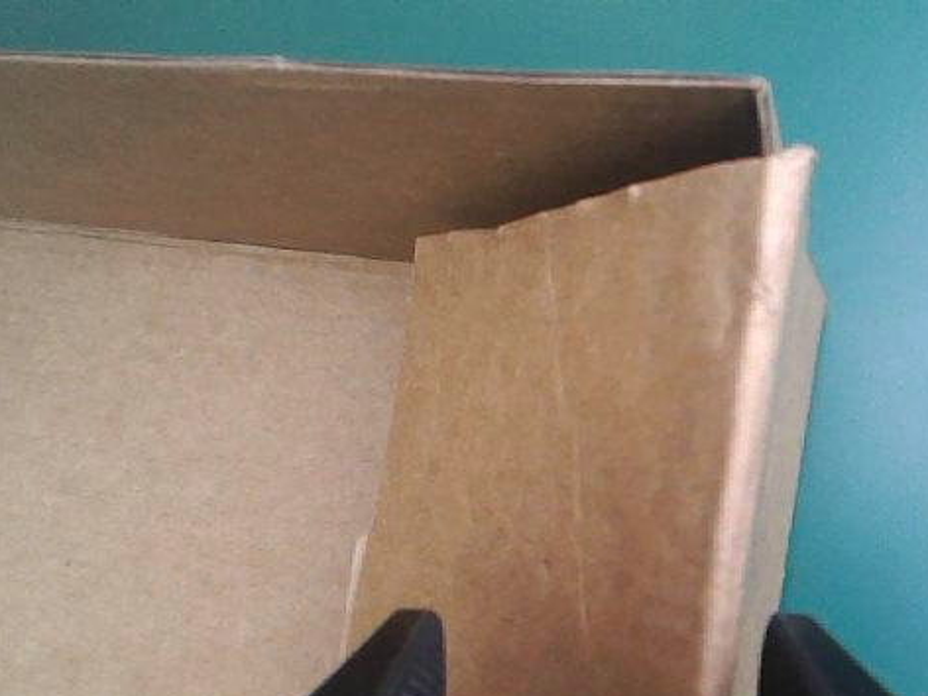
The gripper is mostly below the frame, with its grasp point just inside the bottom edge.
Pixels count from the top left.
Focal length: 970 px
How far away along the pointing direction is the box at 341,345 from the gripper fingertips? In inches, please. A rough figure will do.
about 5 inches
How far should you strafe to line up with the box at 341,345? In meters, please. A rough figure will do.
0.06 meters left
